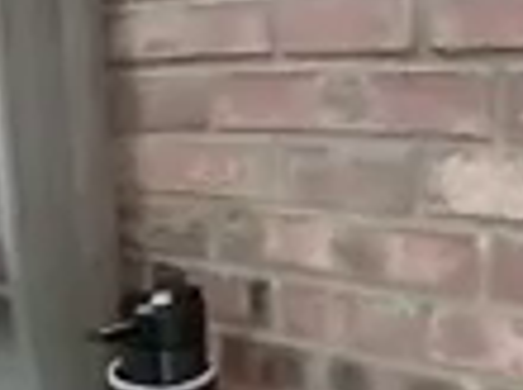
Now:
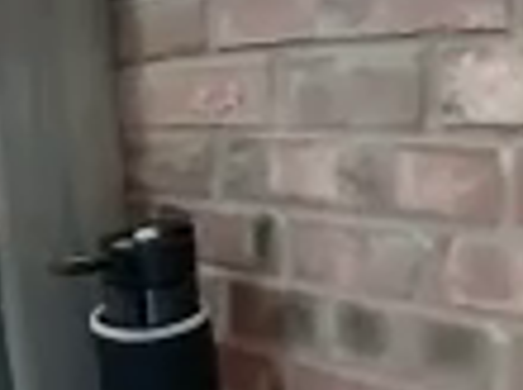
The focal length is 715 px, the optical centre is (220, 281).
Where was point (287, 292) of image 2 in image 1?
[279, 346]
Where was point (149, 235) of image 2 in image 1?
[164, 300]
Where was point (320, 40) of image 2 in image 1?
[320, 131]
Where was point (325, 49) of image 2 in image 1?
[324, 140]
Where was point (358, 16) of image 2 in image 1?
[357, 114]
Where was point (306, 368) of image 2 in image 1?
out of view
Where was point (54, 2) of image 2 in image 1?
[63, 76]
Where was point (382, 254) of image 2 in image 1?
[370, 317]
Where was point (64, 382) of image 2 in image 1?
out of view
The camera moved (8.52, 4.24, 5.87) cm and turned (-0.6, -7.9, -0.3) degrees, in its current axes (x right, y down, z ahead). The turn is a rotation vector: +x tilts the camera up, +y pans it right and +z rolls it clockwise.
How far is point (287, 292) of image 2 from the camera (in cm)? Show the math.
In image 1: (279, 346)
Lens distortion: small
Corrected for the turn = (279, 346) rotated by (0.6, 7.9, 0.3) degrees = (380, 340)
Parallax in x = 380 - 287 = 93 px
Pixels from centre = 380 - 220 = 160 px
Depth = (focal length * move right - pixels from centre * move ahead) / parallax = (715 * 8.52 - 160 * 5.87) / 93 = (6091.8 - 939.2) / 93 = 5152.6 / 93 = 55.4 cm
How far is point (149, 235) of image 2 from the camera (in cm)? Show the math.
In image 1: (164, 300)
Lens distortion: small
Corrected for the turn = (164, 300) rotated by (0.6, 7.9, 0.3) degrees = (263, 292)
Parallax in x = 263 - 149 = 114 px
Pixels from centre = 263 - 220 = 43 px
Depth = (focal length * move right - pixels from centre * move ahead) / parallax = (715 * 8.52 - 43 * 5.87) / 114 = (6091.8 - 252.41) / 114 = 5839.39 / 114 = 51.2 cm
